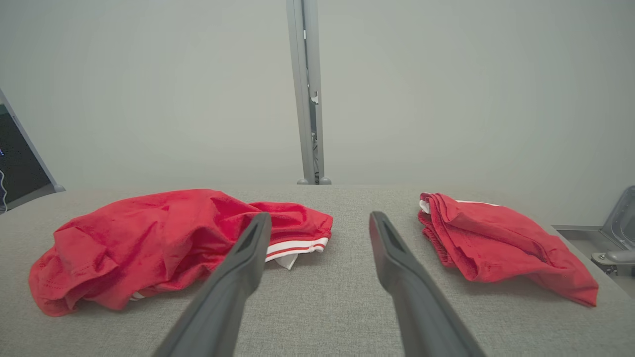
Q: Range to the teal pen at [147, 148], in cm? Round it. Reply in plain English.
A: There isn't a teal pen in this view.
Q: Locate a folded garment with one point.
A: [495, 238]
Q: Relative to the camera, is point [324, 311] farther off than point [442, 18]? Reply YES or NO.
A: NO.
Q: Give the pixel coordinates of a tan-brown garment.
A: I can't spot any tan-brown garment.
